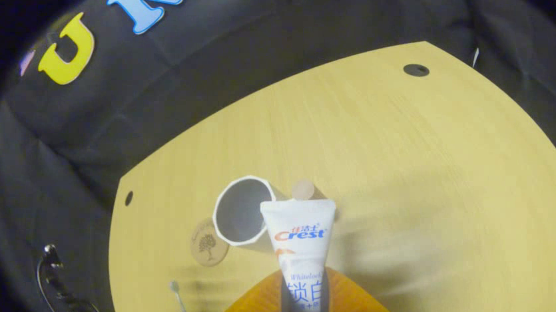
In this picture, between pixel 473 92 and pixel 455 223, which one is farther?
pixel 473 92

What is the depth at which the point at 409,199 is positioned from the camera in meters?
0.221

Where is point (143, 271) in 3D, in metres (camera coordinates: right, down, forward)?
(-0.333, 0.284, 0.358)

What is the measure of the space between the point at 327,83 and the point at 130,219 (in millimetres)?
659

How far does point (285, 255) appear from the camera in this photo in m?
0.117

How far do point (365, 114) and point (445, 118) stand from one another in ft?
0.448

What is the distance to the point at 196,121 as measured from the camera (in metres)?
0.615

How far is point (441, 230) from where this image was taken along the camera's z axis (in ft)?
0.584

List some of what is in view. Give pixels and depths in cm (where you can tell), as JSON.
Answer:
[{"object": "toothpaste tube", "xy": [300, 254], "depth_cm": 11.5}, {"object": "white cup", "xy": [240, 210]}]

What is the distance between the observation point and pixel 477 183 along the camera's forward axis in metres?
0.182

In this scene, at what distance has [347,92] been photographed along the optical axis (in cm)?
39.0

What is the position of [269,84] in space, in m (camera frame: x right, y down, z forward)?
(-0.028, -0.224, 0.556)

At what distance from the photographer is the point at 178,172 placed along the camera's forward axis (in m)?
0.488

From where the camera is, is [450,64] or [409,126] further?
[450,64]

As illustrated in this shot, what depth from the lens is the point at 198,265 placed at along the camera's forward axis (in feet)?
1.000

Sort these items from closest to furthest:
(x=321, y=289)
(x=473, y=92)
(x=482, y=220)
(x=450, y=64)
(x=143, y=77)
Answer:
1. (x=321, y=289)
2. (x=482, y=220)
3. (x=473, y=92)
4. (x=450, y=64)
5. (x=143, y=77)

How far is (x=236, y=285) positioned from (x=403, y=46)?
694 millimetres

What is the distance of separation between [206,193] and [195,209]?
0.043m
